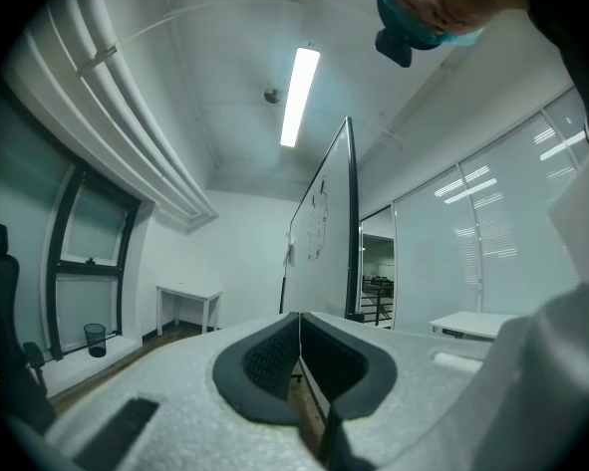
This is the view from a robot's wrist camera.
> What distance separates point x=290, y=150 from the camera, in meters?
2.728 m
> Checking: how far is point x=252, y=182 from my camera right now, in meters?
2.915 m
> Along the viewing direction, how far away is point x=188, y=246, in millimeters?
2400 mm
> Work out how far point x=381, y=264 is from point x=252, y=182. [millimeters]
3188 mm
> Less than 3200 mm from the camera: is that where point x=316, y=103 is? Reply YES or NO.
YES
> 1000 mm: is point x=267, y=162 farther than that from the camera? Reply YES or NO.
YES
